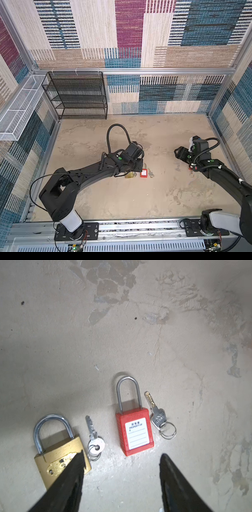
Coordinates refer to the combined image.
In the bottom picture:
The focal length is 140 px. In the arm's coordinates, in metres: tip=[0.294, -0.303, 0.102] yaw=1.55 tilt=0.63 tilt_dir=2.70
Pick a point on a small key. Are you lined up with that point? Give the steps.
Small key: pixel (94, 441)
Going straight down, the gripper lands at: (101, 432)
Gap right in the image ≈ -0.008 m
Gap up in the image ≈ -0.009 m
Image right, in the arm's axes = (cos(yaw), sin(yaw)) = (cos(1.55), sin(1.55)) = (0.021, 1.000)
Image up, in the arm's axes = (-sin(yaw), cos(yaw)) = (-1.000, 0.021)
Move = gap right × image right + gap up × image up = -0.008 × (0.021, 1.000) + (-0.009) × (-1.000, 0.021) = (0.009, -0.008) m
Goal = tip + move = (0.294, -0.303) + (0.009, -0.008) = (0.303, -0.311) m
Length of the move = √(0.009² + (-0.008)²) = 0.012 m
Lined up (within 0.02 m)? 0.012 < 0.02, so yes
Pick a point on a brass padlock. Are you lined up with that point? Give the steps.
Brass padlock: pixel (57, 456)
Going straight down, the gripper lands at: (101, 432)
Gap right in the image ≈ -0.048 m
Gap up in the image ≈ -0.017 m
Image right, in the arm's axes = (cos(yaw), sin(yaw)) = (cos(1.55), sin(1.55)) = (0.021, 1.000)
Image up, in the arm's axes = (-sin(yaw), cos(yaw)) = (-1.000, 0.021)
Move = gap right × image right + gap up × image up = -0.048 × (0.021, 1.000) + (-0.017) × (-1.000, 0.021) = (0.016, -0.048) m
Goal = tip + move = (0.294, -0.303) + (0.016, -0.048) = (0.310, -0.351) m
Length of the move = √(0.016² + (-0.048)²) = 0.051 m
Lined up (within 0.02 m)? 0.051 ≥ 0.02, so no
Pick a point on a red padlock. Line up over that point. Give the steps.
Red padlock: pixel (134, 432)
Going straight down, the gripper lands at: (101, 432)
Gap right in the image ≈ 0.037 m
Gap up in the image ≈ 0.002 m
Image right, in the arm's axes = (cos(yaw), sin(yaw)) = (cos(1.55), sin(1.55)) = (0.021, 1.000)
Image up, in the arm's axes = (-sin(yaw), cos(yaw)) = (-1.000, 0.021)
Move = gap right × image right + gap up × image up = 0.037 × (0.021, 1.000) + 0.002 × (-1.000, 0.021) = (-0.001, 0.037) m
Goal = tip + move = (0.294, -0.303) + (-0.001, 0.037) = (0.293, -0.266) m
Length of the move = √((-0.001)² + 0.037²) = 0.037 m
Lined up to begin with (within 0.02 m)? 0.037 ≥ 0.02, so no
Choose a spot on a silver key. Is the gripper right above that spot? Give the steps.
Silver key: pixel (157, 416)
Going straight down, the gripper lands at: (101, 432)
Gap right in the image ≈ 0.079 m
Gap up in the image ≈ 0.016 m
Image right, in the arm's axes = (cos(yaw), sin(yaw)) = (cos(1.55), sin(1.55)) = (0.021, 1.000)
Image up, in the arm's axes = (-sin(yaw), cos(yaw)) = (-1.000, 0.021)
Move = gap right × image right + gap up × image up = 0.079 × (0.021, 1.000) + 0.016 × (-1.000, 0.021) = (-0.014, 0.079) m
Goal = tip + move = (0.294, -0.303) + (-0.014, 0.079) = (0.280, -0.224) m
Length of the move = √((-0.014)² + 0.079²) = 0.080 m
Lined up (within 0.02 m)? 0.080 ≥ 0.02, so no
